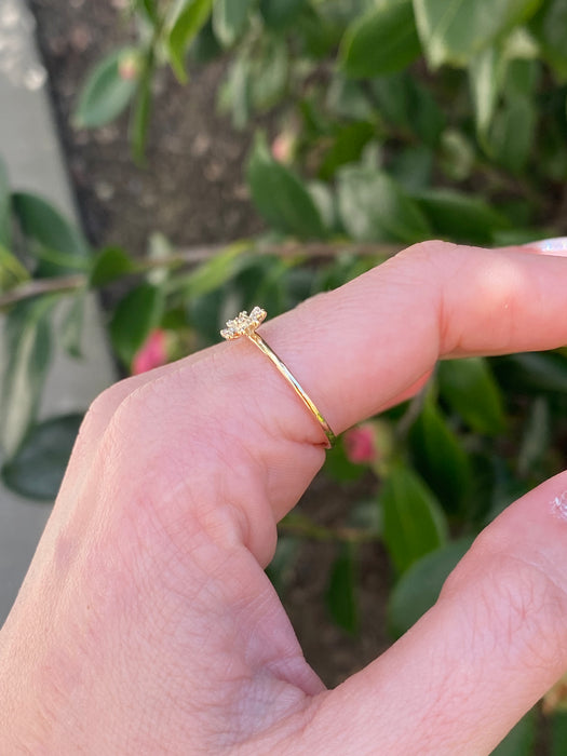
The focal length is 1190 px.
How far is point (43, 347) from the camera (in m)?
0.218
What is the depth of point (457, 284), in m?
0.158
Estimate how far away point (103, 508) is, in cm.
14.3
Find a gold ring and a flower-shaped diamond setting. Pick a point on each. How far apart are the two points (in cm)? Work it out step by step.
Gold ring: at (251, 334), depth ≈ 15.4 cm
Flower-shaped diamond setting: at (243, 324), depth ≈ 15.4 cm
Gap across the image ≈ 0.2 cm
Depth gap = 15.4 - 15.4 = 0.0 cm
Distance = √(gap across the image² + depth gap²) = √(0.2² + 0.0²) = 0.2 cm
